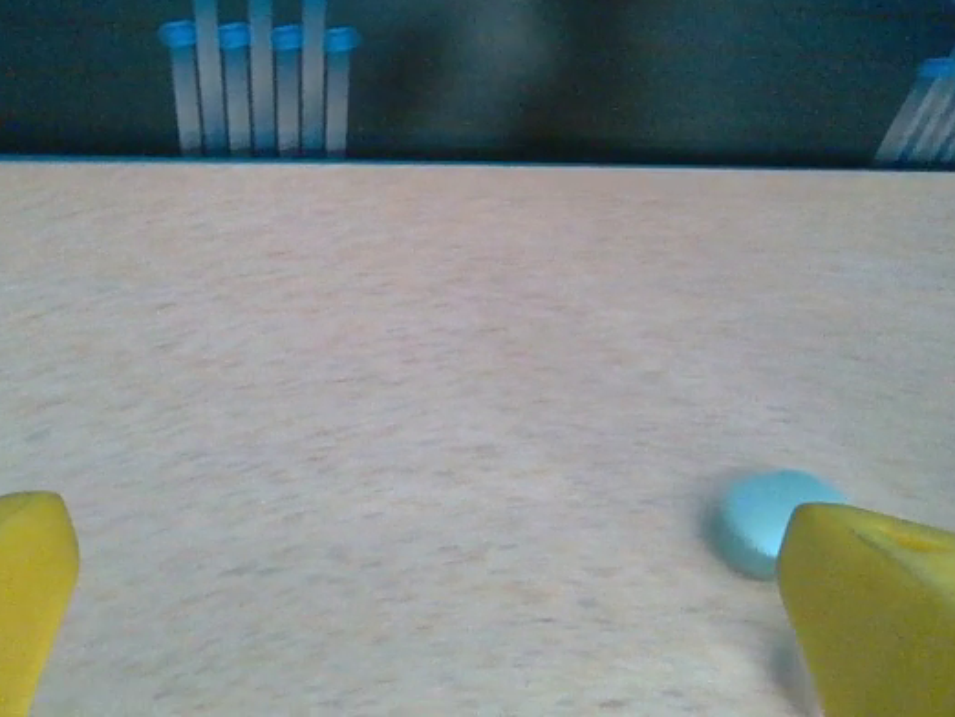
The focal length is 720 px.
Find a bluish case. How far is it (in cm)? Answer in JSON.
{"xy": [771, 520], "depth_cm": 30.2}
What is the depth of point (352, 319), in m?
0.413
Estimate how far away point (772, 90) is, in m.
0.590
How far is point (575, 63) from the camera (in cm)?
55.1
